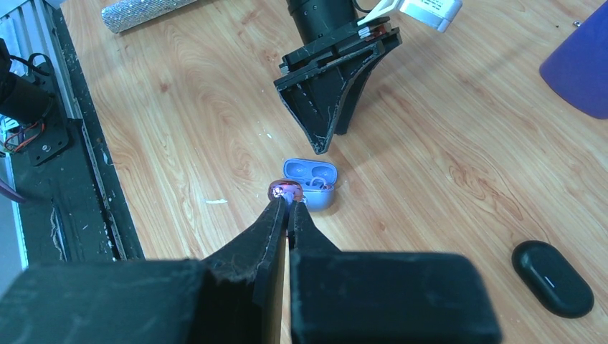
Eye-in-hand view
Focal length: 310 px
[request] how far the spot at pixel (359, 243) from the black oval case at (552, 278)
Give it in centimeters. Number only.
[reply] 16.7
[request] Would you say the spot at pixel (594, 312) is behind the spot at pixel (212, 190), depth-wise, from the camera's view? (yes/no)
[reply] no
[request] Camera-wise, the spot at pixel (42, 100) or the black oval case at (552, 278), which is closer?
[reply] black oval case at (552, 278)
[request] Estimate the camera's range to the spot at pixel (359, 243). Give it in centimeters. Number only.
[reply] 32.6
